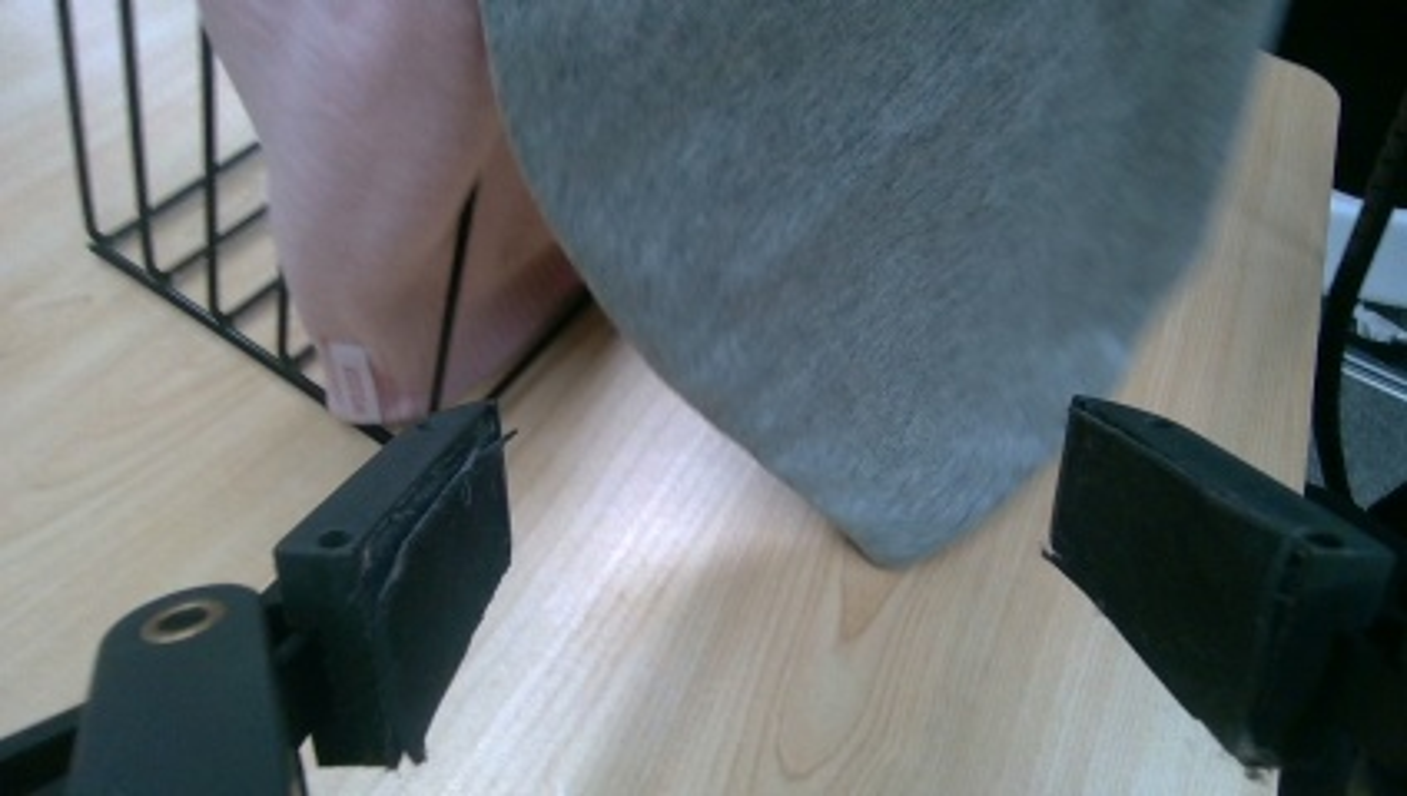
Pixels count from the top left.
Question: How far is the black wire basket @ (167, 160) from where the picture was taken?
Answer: approximately 288 mm

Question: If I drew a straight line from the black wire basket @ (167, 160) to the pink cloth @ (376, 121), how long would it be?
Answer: approximately 210 mm

